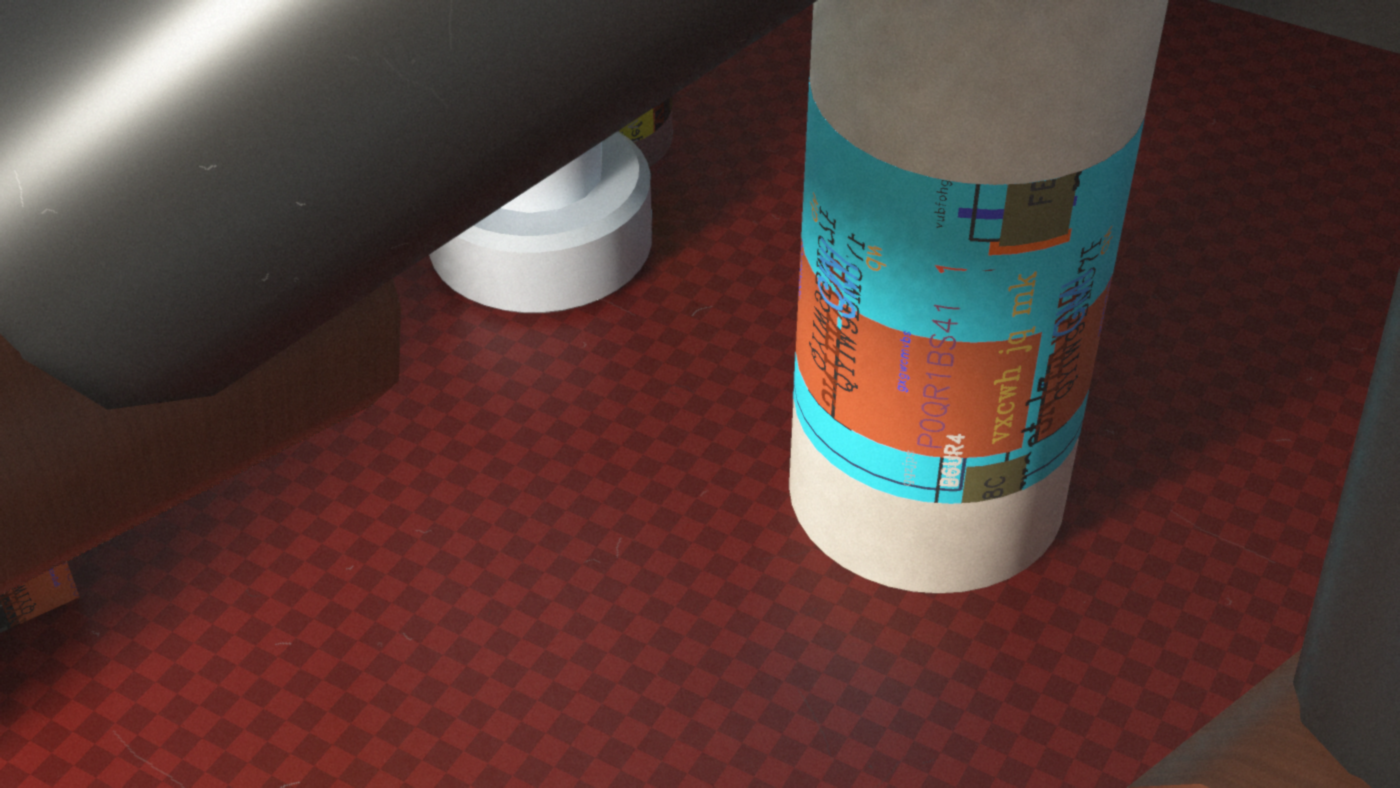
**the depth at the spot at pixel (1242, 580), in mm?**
560 mm.

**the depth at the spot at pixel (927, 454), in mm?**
516 mm.

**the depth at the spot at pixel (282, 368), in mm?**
276 mm.

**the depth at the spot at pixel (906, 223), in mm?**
464 mm.

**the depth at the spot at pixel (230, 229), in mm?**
230 mm.

